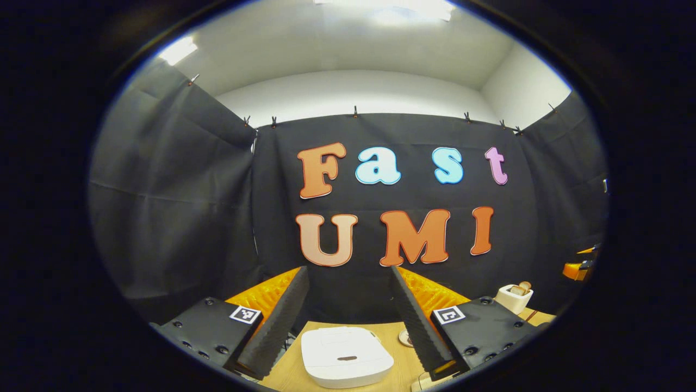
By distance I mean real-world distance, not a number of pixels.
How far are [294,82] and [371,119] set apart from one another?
1186 millimetres

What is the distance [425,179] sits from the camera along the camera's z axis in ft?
2.709

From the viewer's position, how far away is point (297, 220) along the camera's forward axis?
0.894m

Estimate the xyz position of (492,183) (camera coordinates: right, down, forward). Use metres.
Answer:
(0.834, -0.103, 0.755)

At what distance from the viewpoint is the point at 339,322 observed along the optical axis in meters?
0.761

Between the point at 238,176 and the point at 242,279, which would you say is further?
the point at 238,176

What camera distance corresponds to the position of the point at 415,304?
84mm

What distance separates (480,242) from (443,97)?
5.075 ft

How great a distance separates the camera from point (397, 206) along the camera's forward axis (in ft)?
2.693

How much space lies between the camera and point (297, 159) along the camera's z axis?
97.0 centimetres

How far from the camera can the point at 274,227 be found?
3.003 feet

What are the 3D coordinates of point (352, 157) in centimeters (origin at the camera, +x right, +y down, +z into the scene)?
(1.9, -25.7, 91.8)

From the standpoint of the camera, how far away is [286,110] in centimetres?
129.8

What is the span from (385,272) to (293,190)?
2.270 ft

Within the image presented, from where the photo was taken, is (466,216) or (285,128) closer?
(466,216)

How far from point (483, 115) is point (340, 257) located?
2.032m

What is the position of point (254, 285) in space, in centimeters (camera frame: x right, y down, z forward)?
(-53.4, 55.0, 76.1)

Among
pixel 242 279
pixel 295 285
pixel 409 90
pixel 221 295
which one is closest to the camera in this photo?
pixel 295 285

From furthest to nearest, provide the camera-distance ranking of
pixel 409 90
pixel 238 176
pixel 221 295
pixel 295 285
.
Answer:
1. pixel 409 90
2. pixel 238 176
3. pixel 221 295
4. pixel 295 285

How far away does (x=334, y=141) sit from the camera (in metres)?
0.963

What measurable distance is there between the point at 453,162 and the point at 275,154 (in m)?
1.070

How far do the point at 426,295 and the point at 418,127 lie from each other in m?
1.043

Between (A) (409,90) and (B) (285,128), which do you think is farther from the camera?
(A) (409,90)
